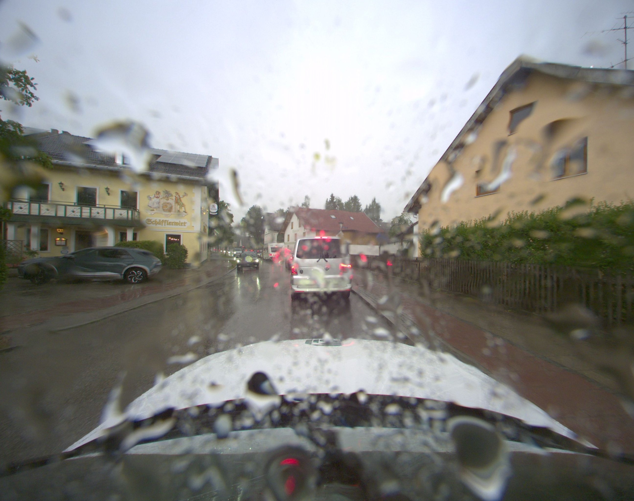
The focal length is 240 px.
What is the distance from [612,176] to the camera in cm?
717

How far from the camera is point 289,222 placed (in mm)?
46663

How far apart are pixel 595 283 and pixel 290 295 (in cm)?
599

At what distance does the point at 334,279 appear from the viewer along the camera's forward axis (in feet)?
22.3

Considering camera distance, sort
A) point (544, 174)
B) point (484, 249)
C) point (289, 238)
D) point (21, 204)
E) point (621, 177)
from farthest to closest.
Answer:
point (289, 238)
point (21, 204)
point (544, 174)
point (621, 177)
point (484, 249)

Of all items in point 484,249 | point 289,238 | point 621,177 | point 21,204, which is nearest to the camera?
point 484,249

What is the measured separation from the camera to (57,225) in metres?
15.4

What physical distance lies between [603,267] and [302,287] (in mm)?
5920

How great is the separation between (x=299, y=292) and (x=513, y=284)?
5139mm

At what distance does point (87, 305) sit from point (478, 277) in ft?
36.6

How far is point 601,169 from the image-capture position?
7405 millimetres

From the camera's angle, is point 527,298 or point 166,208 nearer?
point 527,298

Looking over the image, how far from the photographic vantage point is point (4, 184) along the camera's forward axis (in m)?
6.26

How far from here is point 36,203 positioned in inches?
551

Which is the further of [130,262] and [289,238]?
[289,238]

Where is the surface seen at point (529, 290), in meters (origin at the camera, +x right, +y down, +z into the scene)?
(4.35, 0.85, 4.97)

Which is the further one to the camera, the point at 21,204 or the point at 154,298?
the point at 21,204

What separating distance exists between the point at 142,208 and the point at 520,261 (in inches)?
839

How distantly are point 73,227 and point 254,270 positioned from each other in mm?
11935

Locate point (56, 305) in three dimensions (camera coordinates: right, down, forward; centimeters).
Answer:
(-731, 154, 654)

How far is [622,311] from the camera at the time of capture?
11.6 ft

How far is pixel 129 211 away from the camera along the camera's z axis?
51.7 ft

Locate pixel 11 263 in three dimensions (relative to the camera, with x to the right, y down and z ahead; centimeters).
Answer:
(-972, 43, 745)
